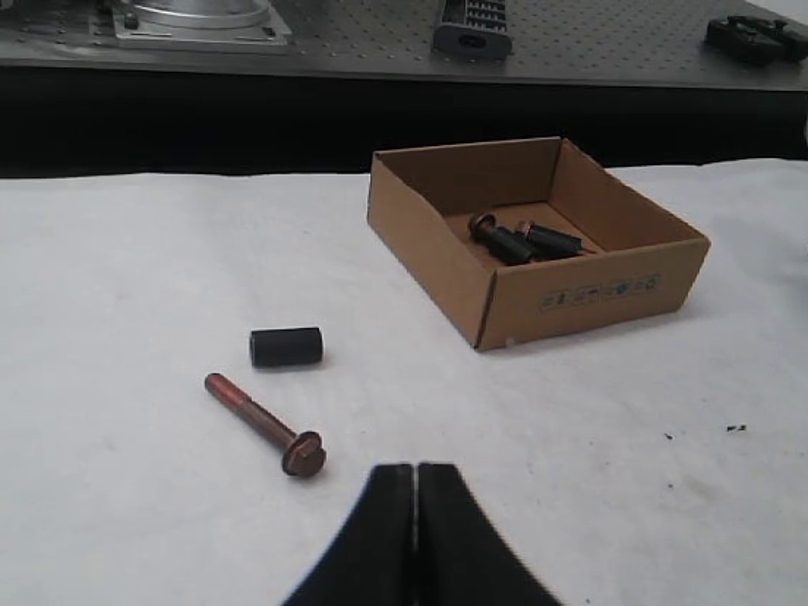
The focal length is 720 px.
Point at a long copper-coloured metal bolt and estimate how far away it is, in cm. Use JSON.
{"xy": [262, 425], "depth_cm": 30.3}
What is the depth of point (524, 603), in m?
0.076
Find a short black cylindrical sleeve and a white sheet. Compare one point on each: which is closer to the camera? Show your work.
Short black cylindrical sleeve: pixel (286, 346), depth ≈ 34.3 cm
White sheet: pixel (85, 262), depth ≈ 39.6 cm
Compare the depths: 34.3 < 39.6
Closer to the camera: short black cylindrical sleeve
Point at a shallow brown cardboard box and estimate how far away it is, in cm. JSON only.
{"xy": [597, 293], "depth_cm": 39.6}
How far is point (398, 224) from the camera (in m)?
0.437
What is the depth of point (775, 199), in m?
0.602
